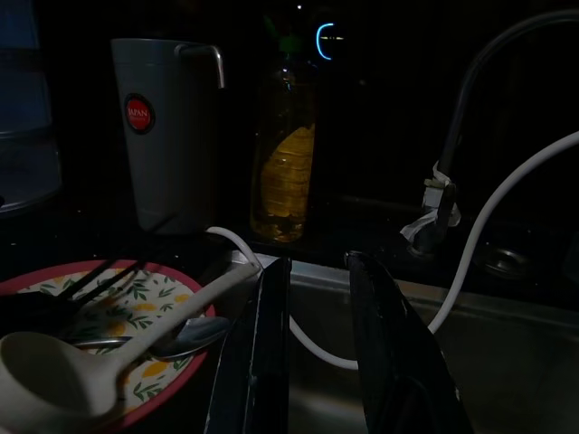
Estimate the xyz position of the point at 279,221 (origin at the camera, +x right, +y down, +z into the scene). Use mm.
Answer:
(-15, 19, 512)

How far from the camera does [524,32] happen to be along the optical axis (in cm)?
36.5

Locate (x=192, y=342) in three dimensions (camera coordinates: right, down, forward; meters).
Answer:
(-0.075, 0.103, 0.282)

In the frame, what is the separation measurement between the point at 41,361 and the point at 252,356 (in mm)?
220

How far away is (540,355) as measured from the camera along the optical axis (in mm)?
432

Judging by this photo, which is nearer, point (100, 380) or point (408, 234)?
point (100, 380)

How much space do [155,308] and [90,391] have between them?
0.109 metres

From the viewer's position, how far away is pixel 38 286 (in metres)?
0.341

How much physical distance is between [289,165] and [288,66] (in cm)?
12.2

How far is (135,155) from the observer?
0.448m

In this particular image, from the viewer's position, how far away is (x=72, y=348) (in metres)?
0.245

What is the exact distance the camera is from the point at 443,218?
42.6 centimetres

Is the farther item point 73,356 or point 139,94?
point 139,94

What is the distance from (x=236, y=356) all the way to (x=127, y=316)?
11.67 inches

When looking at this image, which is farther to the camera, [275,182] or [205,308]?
[275,182]

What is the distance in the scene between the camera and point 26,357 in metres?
0.213

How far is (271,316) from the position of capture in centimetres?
7.7

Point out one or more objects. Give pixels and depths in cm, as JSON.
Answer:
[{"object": "plate", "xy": [136, 288], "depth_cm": 35.8}]
